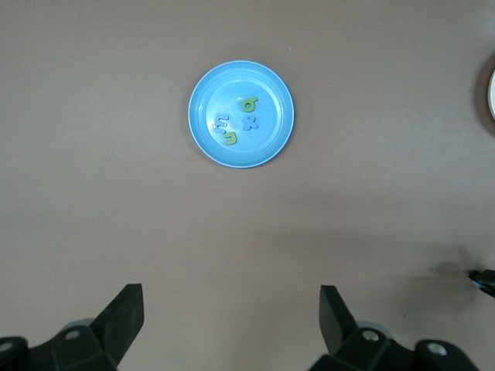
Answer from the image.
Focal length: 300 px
The real width of the blue plate is roughly 19.8 cm.
